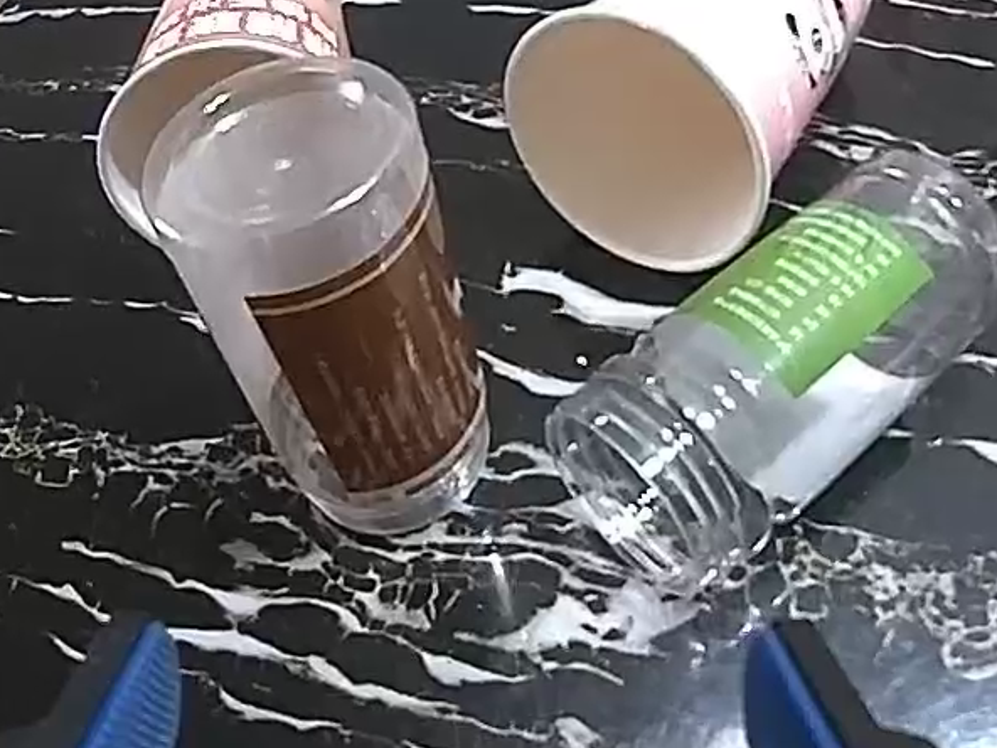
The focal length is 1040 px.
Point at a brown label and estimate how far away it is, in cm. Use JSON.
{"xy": [376, 351], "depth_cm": 22.4}
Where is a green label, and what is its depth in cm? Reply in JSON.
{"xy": [815, 290], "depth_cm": 23.9}
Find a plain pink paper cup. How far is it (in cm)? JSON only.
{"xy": [655, 106], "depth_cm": 28.7}
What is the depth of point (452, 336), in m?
0.246
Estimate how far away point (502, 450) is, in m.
0.298
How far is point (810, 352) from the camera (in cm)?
23.1
